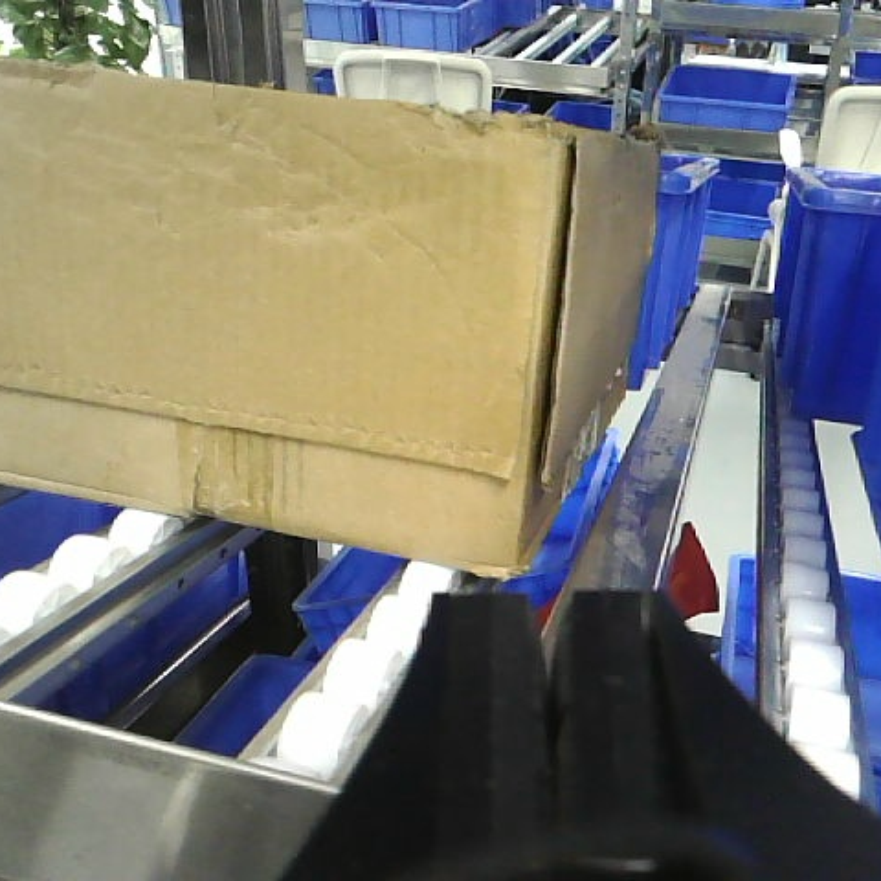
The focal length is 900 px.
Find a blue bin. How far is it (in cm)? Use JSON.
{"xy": [263, 698], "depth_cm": 90.1}
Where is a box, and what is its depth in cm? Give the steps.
Position in the image: (312, 316)
Edges: (264, 526), (311, 95)
Span in pixels = √((311 − 264)² + (526 − 95)²) = 434 px
Actual span ≈ 19.4 cm
Depth = focal length × actual span / span in pixels = 900 × 19.4 / 434 = 40.2 cm
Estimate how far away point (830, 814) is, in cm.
7.0
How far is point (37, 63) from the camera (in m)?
0.377
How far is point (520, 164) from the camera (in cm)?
34.6
